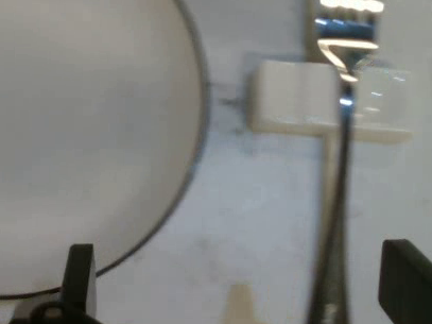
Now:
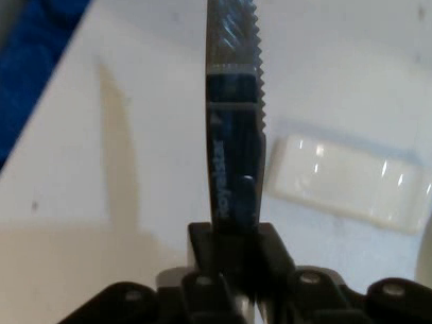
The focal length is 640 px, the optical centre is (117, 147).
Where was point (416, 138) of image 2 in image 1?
out of view
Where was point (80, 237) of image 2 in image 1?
out of view
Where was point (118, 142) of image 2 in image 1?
out of view
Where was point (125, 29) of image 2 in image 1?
out of view
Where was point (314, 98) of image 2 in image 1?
out of view
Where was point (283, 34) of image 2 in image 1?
out of view
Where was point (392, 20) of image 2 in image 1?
out of view
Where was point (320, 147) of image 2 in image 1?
out of view
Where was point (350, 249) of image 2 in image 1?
out of view
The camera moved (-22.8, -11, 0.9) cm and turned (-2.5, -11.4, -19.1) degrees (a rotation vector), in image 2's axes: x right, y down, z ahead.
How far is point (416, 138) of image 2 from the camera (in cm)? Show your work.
In image 1: out of view, so can't triangulate
Depth by eye ~ 33.5 cm
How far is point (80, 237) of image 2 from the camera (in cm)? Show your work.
In image 1: out of view, so can't triangulate
Depth by eye ~ 35.4 cm
